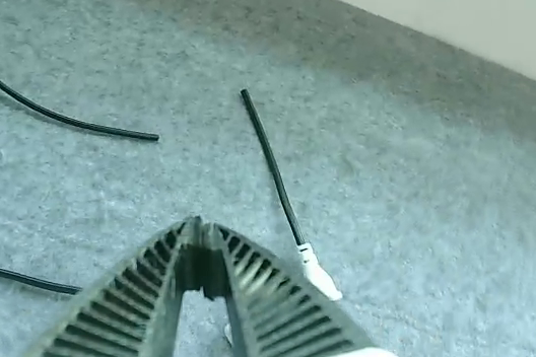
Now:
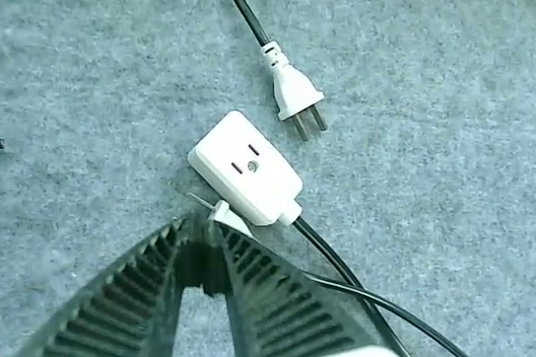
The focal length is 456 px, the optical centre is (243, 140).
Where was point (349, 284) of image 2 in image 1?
out of view
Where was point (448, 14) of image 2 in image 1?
[450, 240]
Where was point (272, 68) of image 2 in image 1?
[304, 265]
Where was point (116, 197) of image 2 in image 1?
hidden
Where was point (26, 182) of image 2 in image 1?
hidden
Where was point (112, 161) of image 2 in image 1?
hidden
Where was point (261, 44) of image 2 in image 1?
[297, 242]
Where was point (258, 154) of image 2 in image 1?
hidden
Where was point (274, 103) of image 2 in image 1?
hidden
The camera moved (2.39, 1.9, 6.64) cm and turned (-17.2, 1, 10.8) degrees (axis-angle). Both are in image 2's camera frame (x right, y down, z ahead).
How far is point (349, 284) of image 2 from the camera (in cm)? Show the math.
In image 1: out of view, so can't triangulate
Depth: about 22.2 cm
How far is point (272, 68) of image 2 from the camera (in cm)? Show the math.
In image 1: (304, 265)
Lens distortion: small
With the camera's turn undone = (304, 265) rotated by (17.2, -1, -10.8) degrees = (303, 113)
Parallax in y = 113 - 68 = 45 px
Pixels from centre = 113 - 140 = -27 px
Depth = (focal length * move down - pixels from centre * move ahead) / parallax = (456 * 1.9 - (-27) * 6.64) / 45 = (866.4 - (-179.28)) / 45 = 1045.68 / 45 = 23.2 cm
